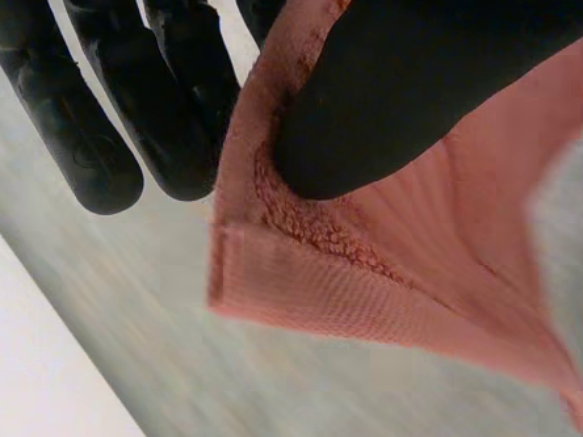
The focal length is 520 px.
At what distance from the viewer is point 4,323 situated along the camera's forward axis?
589 millimetres

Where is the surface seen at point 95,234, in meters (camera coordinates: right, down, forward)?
(-0.253, 0.020, 0.645)

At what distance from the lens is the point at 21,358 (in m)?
0.571

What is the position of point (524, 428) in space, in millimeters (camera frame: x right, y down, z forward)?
(223, 202, 518)

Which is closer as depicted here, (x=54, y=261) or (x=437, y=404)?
(x=437, y=404)

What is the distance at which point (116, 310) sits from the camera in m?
0.621

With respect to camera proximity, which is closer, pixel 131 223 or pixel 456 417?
pixel 456 417

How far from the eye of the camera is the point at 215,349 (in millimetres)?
589

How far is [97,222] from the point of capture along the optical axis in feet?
2.123

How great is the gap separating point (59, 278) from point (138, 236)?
121mm

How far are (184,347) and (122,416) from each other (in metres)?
0.105

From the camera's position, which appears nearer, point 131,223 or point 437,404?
point 437,404

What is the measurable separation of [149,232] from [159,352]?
145 mm

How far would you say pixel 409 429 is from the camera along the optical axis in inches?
21.13

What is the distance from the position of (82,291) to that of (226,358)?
208 millimetres

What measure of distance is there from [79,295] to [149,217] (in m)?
0.134

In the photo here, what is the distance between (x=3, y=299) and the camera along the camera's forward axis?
607mm

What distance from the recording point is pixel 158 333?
60.5 centimetres

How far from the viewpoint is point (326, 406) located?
556 mm

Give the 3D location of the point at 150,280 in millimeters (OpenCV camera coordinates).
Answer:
(-173, 76, 620)

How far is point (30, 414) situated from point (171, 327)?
176 millimetres
